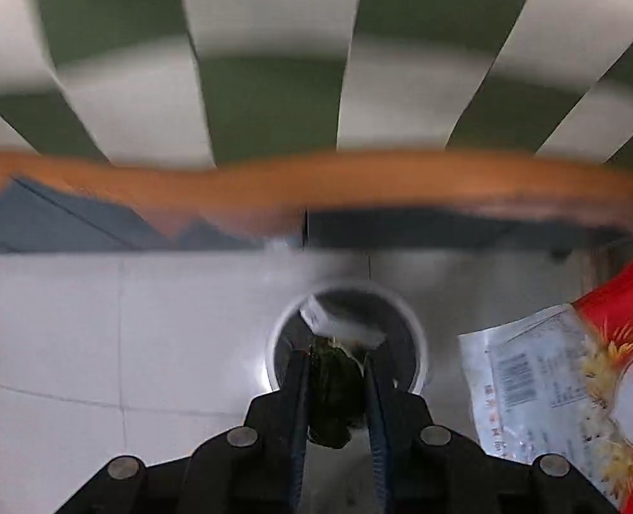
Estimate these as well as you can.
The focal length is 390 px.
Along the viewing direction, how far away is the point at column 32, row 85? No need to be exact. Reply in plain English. 161 millimetres, roughly.
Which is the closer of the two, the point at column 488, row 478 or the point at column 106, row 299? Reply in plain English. Should be the point at column 488, row 478.
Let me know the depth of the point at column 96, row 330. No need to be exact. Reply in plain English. 813 millimetres.
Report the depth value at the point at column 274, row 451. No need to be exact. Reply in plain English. About 75 millimetres.
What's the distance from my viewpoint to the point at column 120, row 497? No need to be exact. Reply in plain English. The point at column 120, row 497 sits about 56 millimetres away.
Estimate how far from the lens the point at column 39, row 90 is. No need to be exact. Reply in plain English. Around 167 millimetres.
